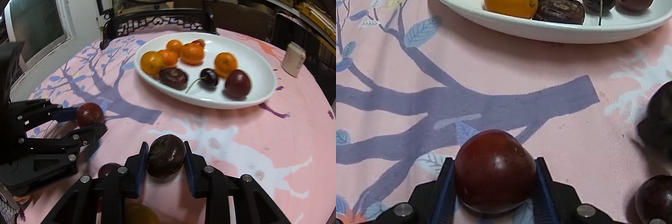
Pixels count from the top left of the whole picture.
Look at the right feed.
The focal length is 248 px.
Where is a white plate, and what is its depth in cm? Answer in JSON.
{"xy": [634, 30], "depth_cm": 14.2}
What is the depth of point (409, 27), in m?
0.211
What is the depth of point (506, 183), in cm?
9.8
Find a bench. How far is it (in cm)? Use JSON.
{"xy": [412, 71], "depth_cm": 17.8}
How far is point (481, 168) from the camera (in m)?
0.099
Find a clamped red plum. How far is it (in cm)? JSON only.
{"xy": [495, 172], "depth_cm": 9.8}
